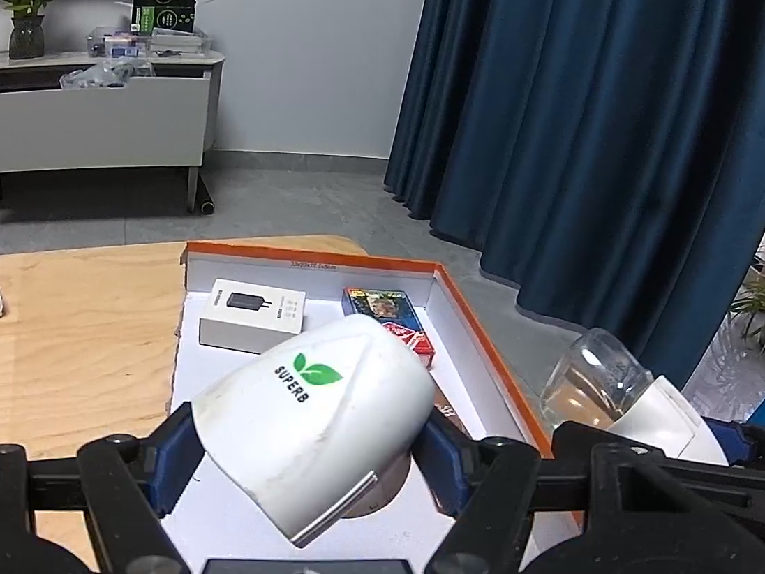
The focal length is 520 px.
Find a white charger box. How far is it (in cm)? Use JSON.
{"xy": [253, 318], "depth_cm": 38.6}
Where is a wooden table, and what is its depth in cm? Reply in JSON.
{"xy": [54, 350], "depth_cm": 36.1}
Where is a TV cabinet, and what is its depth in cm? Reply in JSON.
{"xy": [88, 126], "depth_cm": 115.4}
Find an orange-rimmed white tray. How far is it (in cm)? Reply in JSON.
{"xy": [479, 336], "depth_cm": 38.8}
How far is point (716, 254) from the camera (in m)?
0.753
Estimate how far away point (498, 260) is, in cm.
140.6
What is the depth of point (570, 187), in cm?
111.3
